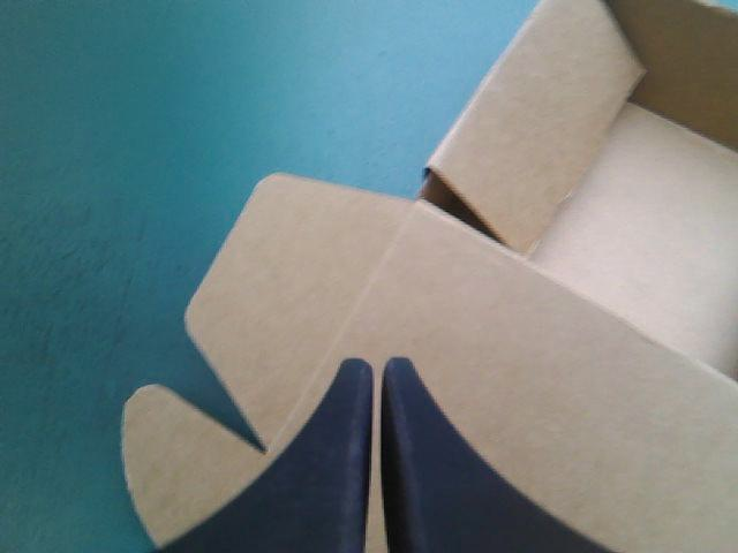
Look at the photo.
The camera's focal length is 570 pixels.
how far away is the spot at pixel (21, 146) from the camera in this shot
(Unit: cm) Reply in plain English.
Along the camera's viewing axis, the spot at pixel (21, 146) is 48.1 cm out.
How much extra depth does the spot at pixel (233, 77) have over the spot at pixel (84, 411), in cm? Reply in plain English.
Along the optical axis, the spot at pixel (233, 77) is offset behind the spot at pixel (84, 411) by 9.2 cm.
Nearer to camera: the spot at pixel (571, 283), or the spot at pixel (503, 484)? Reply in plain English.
In the comparison between the spot at pixel (571, 283) and the spot at pixel (503, 484), the closer to the camera is the spot at pixel (503, 484).
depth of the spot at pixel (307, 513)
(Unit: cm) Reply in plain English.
Relative to the camera, the spot at pixel (307, 513) sits at a depth of 6.7 cm.
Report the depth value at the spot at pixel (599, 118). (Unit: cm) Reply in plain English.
The depth of the spot at pixel (599, 118) is 40.2 cm.
